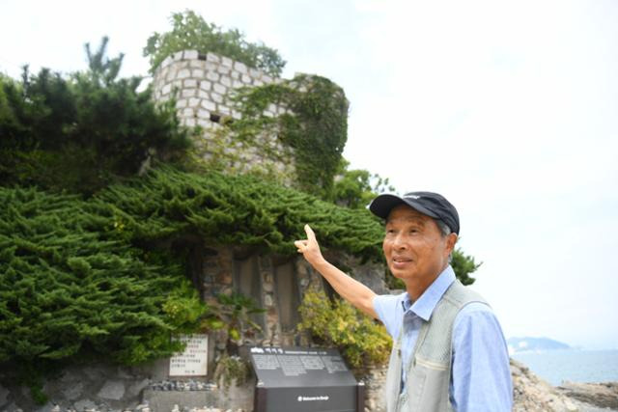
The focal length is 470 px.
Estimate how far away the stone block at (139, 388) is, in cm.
682.0
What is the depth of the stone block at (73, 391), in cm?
644.1
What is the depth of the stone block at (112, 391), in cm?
665.6
